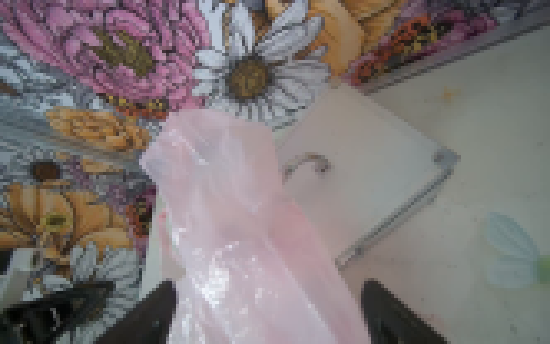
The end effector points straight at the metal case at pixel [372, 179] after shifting 0.10 m to the right and 0.00 m up.
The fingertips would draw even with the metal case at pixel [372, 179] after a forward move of 0.11 m.
